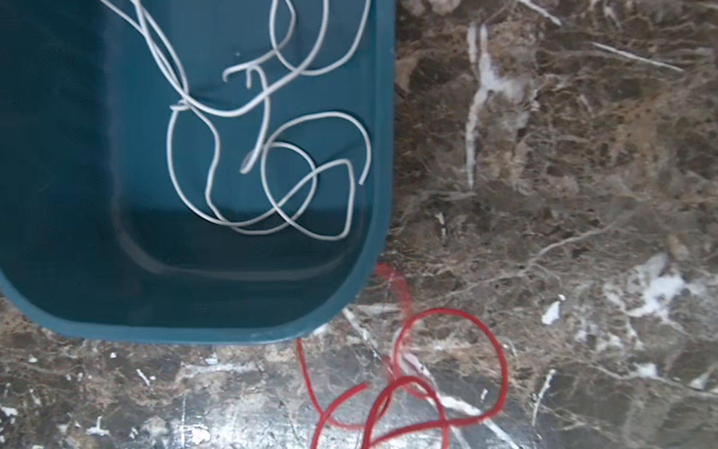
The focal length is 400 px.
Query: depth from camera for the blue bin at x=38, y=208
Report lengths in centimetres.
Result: 17.5
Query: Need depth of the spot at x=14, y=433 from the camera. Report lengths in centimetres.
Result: 23.0
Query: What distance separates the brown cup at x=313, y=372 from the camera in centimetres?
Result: No brown cup visible.
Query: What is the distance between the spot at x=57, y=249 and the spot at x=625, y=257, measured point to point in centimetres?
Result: 25.3
